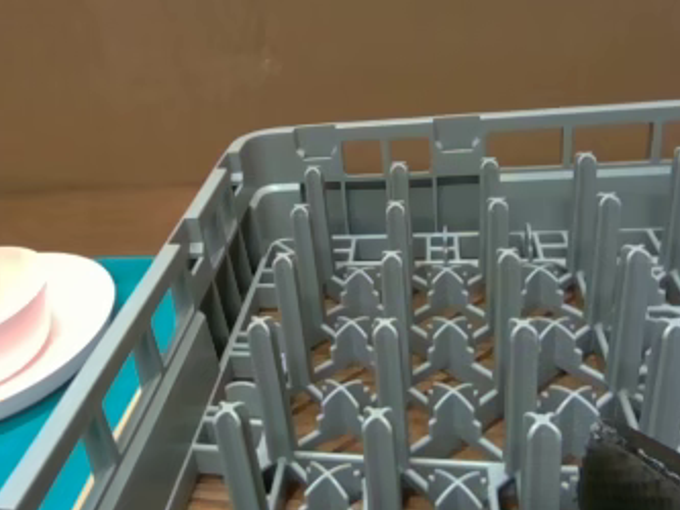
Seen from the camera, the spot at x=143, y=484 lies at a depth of 273mm.
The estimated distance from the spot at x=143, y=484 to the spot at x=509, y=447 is 154mm.
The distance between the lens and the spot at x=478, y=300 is 426mm.
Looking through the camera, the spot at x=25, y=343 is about 384mm away.
